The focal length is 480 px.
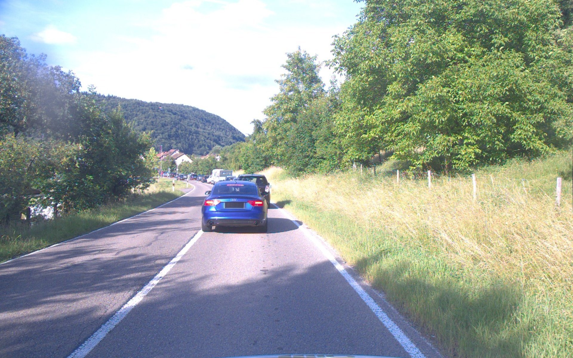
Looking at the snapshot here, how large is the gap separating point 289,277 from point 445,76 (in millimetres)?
13423

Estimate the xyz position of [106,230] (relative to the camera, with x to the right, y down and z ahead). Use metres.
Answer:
(-5.17, 1.46, 13.49)

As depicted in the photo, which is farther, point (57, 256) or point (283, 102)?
point (283, 102)

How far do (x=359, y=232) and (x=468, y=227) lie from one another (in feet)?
15.2

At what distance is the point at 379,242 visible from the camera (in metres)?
10.2

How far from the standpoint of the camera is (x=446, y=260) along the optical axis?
7694 millimetres

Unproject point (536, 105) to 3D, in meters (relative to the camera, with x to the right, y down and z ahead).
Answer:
(9.68, -2.65, 19.02)

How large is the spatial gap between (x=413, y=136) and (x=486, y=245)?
40.5ft

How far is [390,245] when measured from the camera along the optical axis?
985cm

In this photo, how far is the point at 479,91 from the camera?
18.3 metres

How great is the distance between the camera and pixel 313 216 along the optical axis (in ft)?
56.6

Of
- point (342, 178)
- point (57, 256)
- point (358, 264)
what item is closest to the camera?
point (358, 264)

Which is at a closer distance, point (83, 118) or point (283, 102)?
point (83, 118)

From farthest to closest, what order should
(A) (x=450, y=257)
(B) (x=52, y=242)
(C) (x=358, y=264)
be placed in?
(B) (x=52, y=242), (C) (x=358, y=264), (A) (x=450, y=257)

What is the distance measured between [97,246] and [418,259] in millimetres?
6867

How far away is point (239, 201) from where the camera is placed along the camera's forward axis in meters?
12.5

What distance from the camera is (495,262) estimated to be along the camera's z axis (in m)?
7.04

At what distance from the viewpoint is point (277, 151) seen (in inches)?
2056

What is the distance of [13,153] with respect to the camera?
53.6 ft

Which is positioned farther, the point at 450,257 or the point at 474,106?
the point at 474,106

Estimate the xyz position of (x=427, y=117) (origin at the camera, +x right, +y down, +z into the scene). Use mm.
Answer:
(5423, -2224, 19134)

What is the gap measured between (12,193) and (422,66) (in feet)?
52.2

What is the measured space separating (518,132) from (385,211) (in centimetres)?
861
